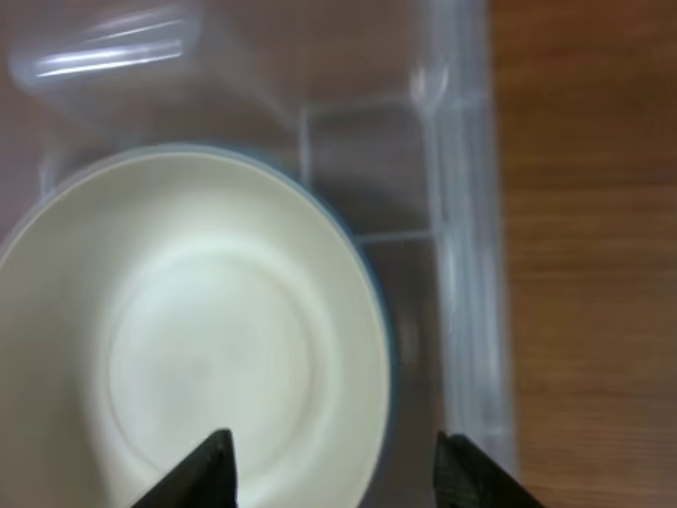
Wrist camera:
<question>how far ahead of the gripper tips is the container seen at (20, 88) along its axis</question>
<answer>Roughly 26.5 centimetres</answer>
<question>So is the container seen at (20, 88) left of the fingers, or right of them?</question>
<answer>Left</answer>
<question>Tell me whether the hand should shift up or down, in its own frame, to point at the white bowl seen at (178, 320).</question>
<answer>Down</answer>
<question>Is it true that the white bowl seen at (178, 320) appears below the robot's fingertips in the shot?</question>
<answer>No</answer>
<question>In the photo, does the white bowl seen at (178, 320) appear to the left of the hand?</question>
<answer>Yes</answer>
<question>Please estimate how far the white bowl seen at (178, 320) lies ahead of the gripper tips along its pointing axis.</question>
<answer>Roughly 15.5 centimetres</answer>
